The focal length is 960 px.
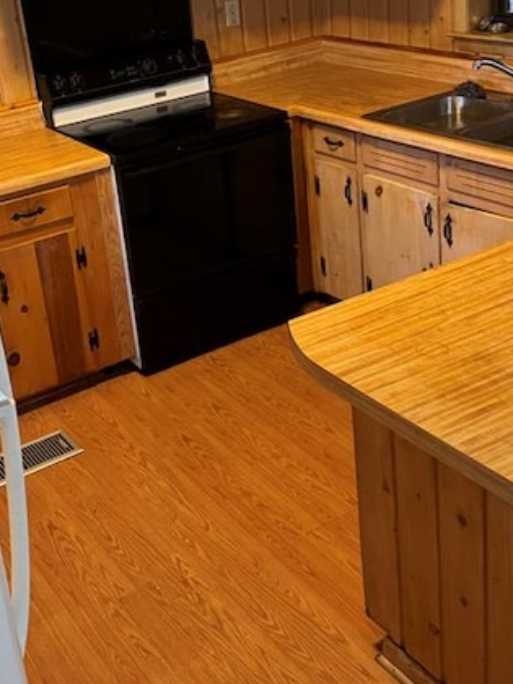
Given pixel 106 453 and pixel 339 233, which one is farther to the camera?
pixel 339 233

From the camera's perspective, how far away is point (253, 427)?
3.39m

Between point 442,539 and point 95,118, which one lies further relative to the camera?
point 95,118

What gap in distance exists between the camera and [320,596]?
2650 mm

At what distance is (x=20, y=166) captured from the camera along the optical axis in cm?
333

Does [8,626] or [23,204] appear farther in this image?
[23,204]

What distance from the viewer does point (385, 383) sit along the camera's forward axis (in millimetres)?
1707

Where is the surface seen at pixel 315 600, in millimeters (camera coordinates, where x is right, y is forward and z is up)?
(151, 2640, -673)

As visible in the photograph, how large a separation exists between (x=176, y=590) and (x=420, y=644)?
73cm

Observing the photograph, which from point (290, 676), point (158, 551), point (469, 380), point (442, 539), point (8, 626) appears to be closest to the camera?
point (8, 626)

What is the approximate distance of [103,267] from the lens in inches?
139

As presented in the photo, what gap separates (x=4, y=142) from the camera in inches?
143

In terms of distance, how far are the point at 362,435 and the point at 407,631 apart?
0.49 metres

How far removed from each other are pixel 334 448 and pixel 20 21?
2010 millimetres

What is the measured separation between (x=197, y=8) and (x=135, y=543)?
2314mm

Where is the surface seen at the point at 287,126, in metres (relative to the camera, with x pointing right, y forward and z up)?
(0.12, 3.73, 0.85)

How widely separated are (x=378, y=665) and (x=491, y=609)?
53 centimetres

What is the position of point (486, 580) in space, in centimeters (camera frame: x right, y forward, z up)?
(44, 196, -46)

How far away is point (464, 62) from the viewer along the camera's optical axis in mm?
3794

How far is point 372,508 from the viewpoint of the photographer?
2220 mm

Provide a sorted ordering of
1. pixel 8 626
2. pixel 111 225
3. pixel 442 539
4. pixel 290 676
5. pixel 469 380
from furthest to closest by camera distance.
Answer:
1. pixel 111 225
2. pixel 290 676
3. pixel 442 539
4. pixel 469 380
5. pixel 8 626

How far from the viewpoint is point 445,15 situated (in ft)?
12.5

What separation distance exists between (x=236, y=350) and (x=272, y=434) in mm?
613
